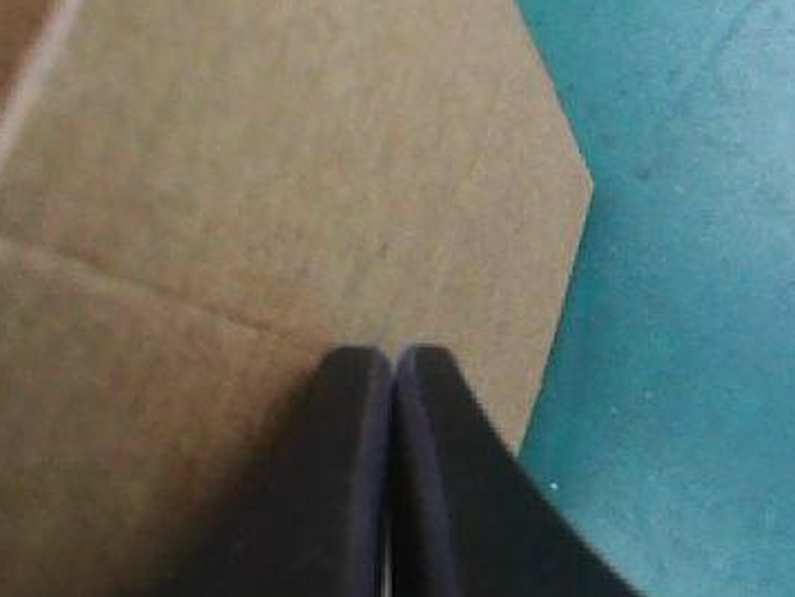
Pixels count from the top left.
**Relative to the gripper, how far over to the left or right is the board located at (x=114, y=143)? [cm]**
Left by 2.0 cm

